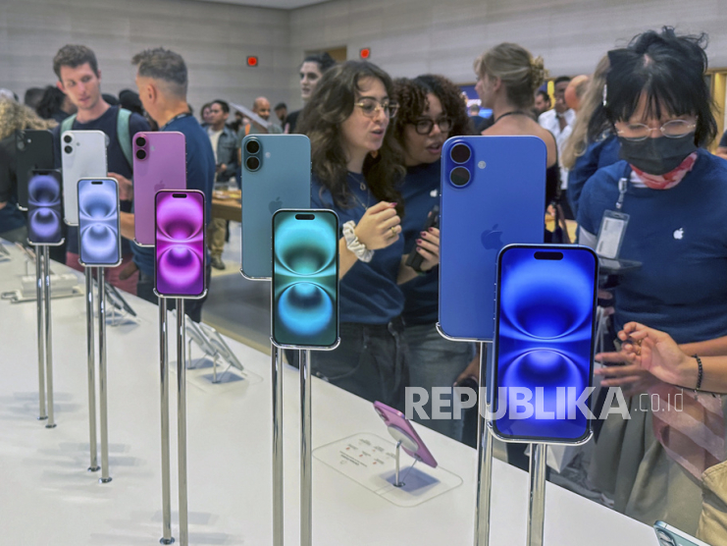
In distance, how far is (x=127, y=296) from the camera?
222 cm

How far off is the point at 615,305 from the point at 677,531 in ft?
3.09

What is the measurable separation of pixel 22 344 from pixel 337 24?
8444 mm

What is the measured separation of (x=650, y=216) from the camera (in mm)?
1380

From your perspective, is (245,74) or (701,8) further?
(245,74)

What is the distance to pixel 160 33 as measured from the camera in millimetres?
9106

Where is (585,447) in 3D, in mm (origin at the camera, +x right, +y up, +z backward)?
(613, -482, -1928)

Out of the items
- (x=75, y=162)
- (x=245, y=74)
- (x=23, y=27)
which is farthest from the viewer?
(x=245, y=74)

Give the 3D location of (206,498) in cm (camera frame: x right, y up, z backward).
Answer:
(-24, -34, -103)

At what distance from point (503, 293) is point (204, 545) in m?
0.59

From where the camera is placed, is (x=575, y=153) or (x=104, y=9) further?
(x=104, y=9)

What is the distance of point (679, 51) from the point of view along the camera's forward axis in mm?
1379

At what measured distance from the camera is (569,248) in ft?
1.84

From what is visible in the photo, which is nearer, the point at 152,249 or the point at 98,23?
the point at 152,249

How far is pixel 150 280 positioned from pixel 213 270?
10.5 feet

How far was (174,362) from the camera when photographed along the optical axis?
1585 millimetres

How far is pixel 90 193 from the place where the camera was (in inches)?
44.0

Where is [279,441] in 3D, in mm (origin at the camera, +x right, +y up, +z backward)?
(-90, -180, -738)

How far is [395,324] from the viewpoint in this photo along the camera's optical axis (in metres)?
1.80

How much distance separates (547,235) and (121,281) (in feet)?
5.70

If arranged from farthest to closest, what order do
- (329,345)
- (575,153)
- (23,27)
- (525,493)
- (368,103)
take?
(23,27), (575,153), (368,103), (525,493), (329,345)

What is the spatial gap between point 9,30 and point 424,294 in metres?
7.94

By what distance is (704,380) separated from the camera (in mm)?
1278
